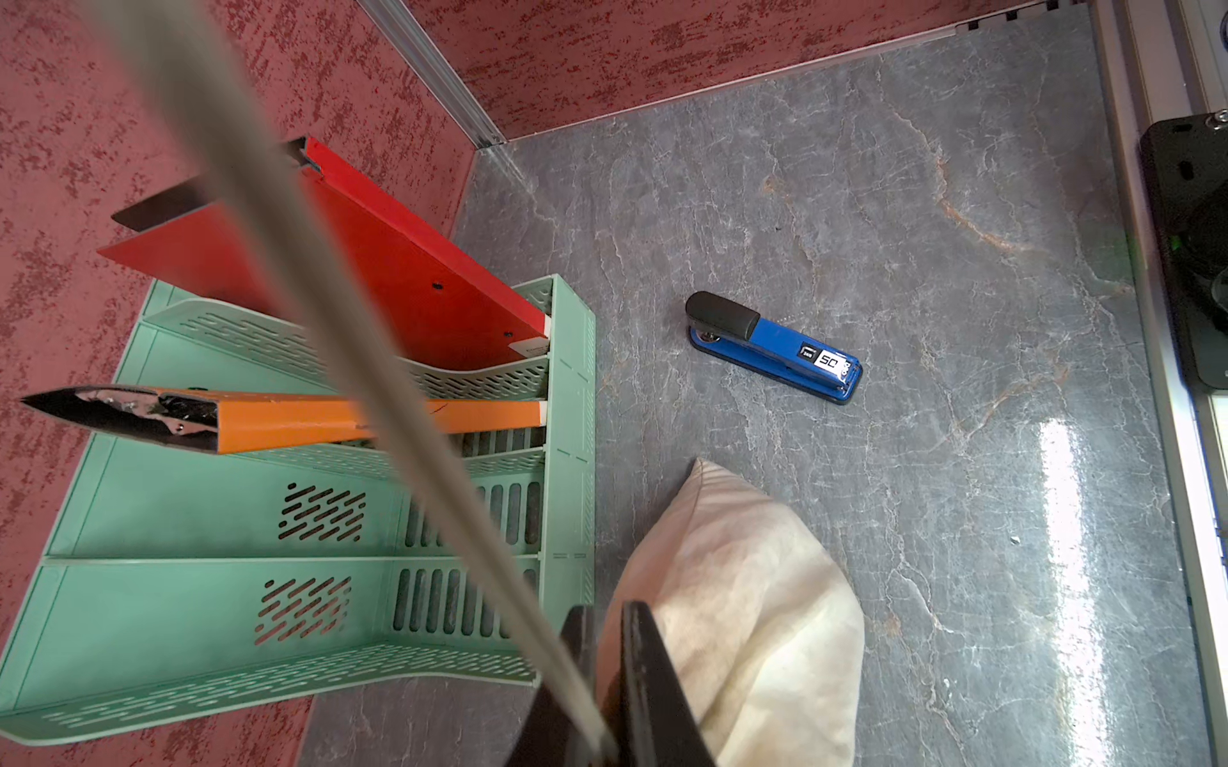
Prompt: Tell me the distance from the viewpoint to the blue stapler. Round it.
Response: 15 inches

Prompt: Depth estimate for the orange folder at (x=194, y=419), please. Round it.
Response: 7 inches

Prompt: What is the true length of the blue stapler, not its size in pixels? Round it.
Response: 6 inches

